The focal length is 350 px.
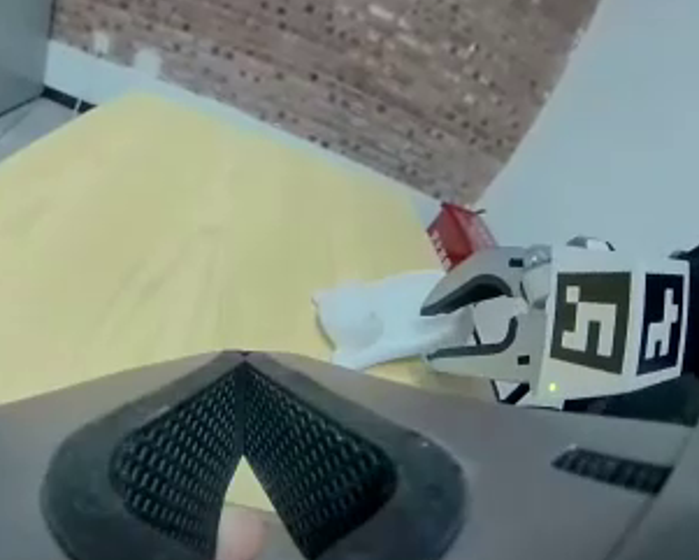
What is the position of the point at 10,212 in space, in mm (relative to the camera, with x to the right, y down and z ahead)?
(-310, -44, 224)

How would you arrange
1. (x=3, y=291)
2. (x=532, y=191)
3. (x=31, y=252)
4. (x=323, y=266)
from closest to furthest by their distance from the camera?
(x=3, y=291) < (x=31, y=252) < (x=323, y=266) < (x=532, y=191)

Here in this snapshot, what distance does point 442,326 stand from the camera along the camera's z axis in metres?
0.337

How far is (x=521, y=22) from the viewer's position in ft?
4.478

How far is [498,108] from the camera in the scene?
1649 millimetres

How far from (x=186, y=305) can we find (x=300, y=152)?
432mm

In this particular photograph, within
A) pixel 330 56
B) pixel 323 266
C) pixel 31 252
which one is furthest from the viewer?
pixel 330 56

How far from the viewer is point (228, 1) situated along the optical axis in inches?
45.07

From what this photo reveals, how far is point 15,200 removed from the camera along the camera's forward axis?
0.763 ft

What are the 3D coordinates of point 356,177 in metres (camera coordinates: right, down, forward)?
(0.018, -0.190, 0.657)

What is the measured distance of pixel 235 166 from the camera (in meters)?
0.480

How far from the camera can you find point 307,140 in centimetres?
167.1

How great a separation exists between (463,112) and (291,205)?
1.521 m

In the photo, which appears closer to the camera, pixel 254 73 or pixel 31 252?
pixel 31 252

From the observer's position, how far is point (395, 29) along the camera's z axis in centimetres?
134.2

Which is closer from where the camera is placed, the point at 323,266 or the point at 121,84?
the point at 323,266

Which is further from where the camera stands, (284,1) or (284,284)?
(284,1)

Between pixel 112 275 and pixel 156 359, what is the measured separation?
3.46 inches

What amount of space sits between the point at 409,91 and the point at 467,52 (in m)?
0.333

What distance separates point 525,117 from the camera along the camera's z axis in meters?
1.696

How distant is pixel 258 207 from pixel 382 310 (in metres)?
0.204

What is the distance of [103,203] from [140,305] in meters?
0.137

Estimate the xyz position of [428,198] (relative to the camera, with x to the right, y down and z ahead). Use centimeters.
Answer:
(44.9, -43.4, 197.7)
